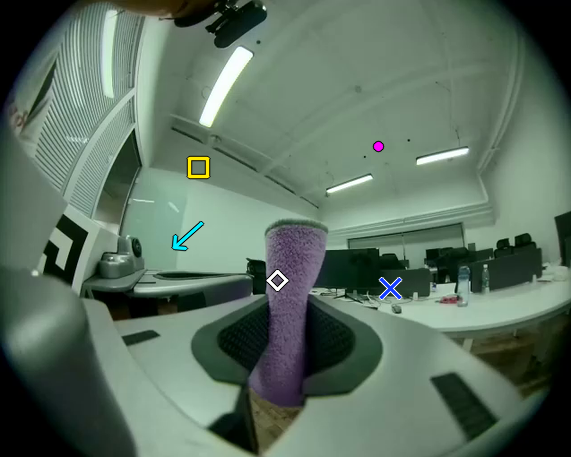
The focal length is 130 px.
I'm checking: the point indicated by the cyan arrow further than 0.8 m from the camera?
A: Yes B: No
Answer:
A
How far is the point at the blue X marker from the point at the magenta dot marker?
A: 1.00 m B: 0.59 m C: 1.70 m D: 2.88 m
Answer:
D
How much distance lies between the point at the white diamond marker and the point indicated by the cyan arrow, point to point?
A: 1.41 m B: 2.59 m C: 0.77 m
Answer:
B
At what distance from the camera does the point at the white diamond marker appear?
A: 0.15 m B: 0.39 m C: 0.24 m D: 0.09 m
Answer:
D
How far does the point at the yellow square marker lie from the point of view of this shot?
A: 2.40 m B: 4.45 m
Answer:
A
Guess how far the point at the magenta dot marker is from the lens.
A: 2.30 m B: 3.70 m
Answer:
A
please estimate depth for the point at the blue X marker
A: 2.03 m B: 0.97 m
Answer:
B
